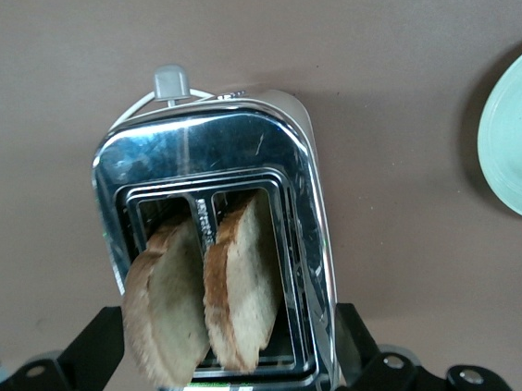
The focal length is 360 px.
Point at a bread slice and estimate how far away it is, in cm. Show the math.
Pixel: (242, 266)
Edge pixels: (239, 201), (246, 371)
Span in pixels = sqrt((246 - 239)**2 + (371 - 201)**2) = 170 px
Actual span ~ 10.5 cm
Distance from the camera = focal length * actual span / span in pixels = 360 * 10.5 / 170 = 22.2 cm
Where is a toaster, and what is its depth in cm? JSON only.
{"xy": [190, 154], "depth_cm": 22.2}
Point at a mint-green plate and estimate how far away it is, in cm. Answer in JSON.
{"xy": [513, 127], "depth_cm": 35.3}
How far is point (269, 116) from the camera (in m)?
0.213
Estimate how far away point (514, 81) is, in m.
0.337
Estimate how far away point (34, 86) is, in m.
0.418
